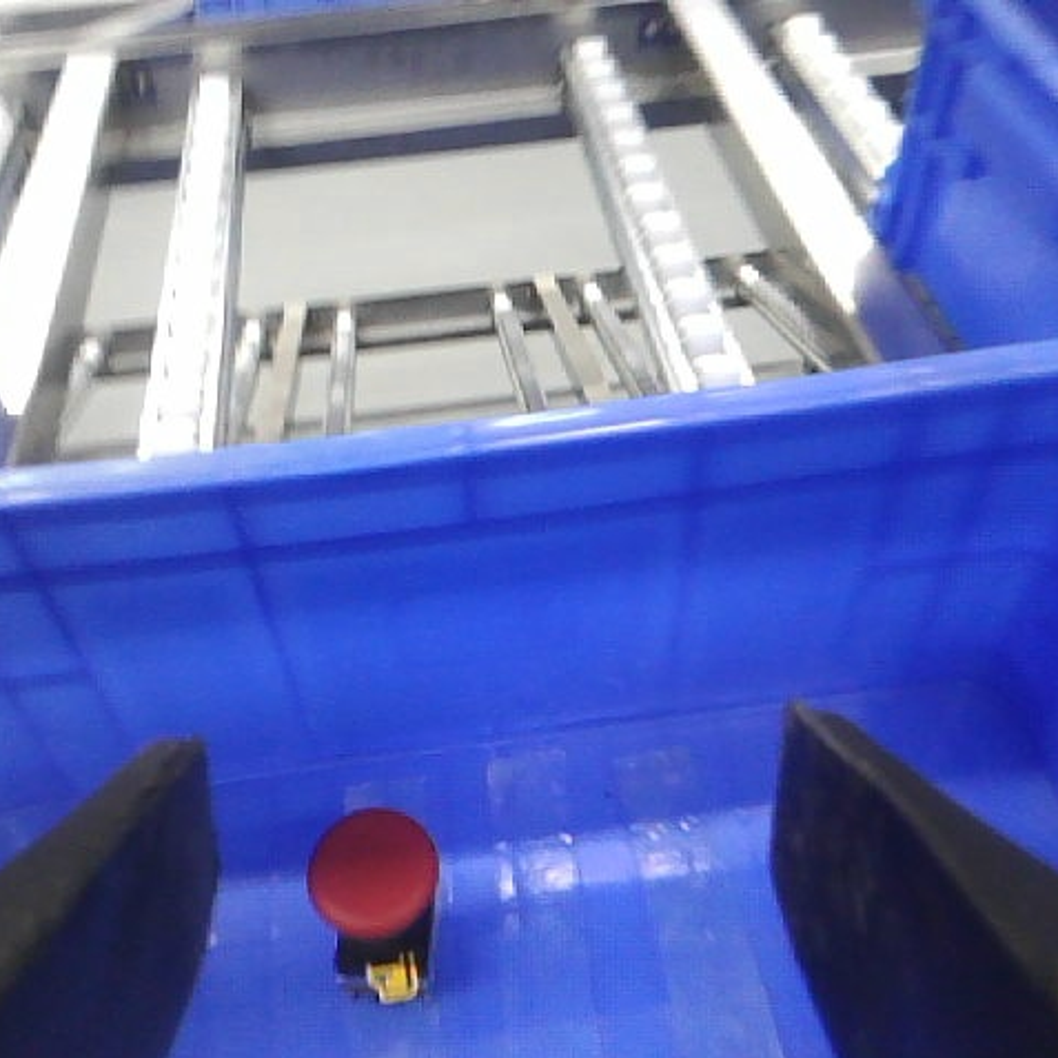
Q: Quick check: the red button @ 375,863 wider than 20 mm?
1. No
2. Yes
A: 2. Yes
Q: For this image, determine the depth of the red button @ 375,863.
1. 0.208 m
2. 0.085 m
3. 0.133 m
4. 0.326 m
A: 4. 0.326 m
